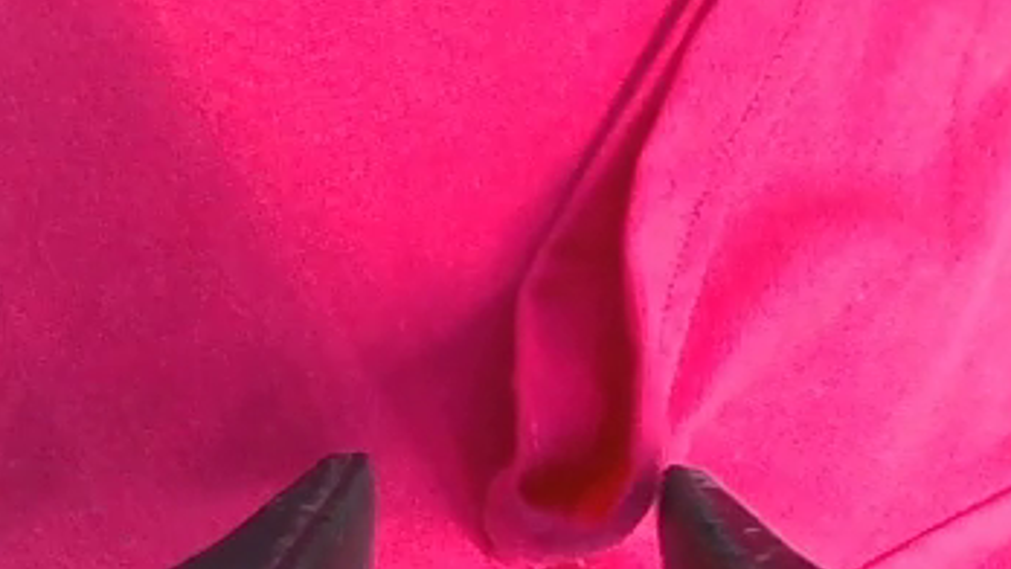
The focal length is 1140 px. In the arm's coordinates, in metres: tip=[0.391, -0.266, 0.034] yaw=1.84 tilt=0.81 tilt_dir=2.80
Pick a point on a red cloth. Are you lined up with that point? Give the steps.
Red cloth: at (167, 74)
Where the gripper would land if it went straight down: (449, 460)
Error right in the picture ≈ -0.038 m
Error up in the picture ≈ 0.054 m
Picture right, in the arm's axes = (cos(yaw), sin(yaw)) = (cos(1.84), sin(1.84)) = (-0.266, 0.964)
Picture up, in the arm's axes = (-sin(yaw), cos(yaw)) = (-0.964, -0.266)
Move = error right × picture right + error up × picture up = -0.038 × (-0.266, 0.964) + 0.054 × (-0.964, -0.266) = (-0.042, -0.051) m
Target = tip + move = (0.391, -0.266) + (-0.042, -0.051) = (0.349, -0.317) m
Length of the move = √((-0.042)² + (-0.051)²) = 0.066 m
Lined up (within 0.02 m)? 0.066 ≥ 0.02, so no
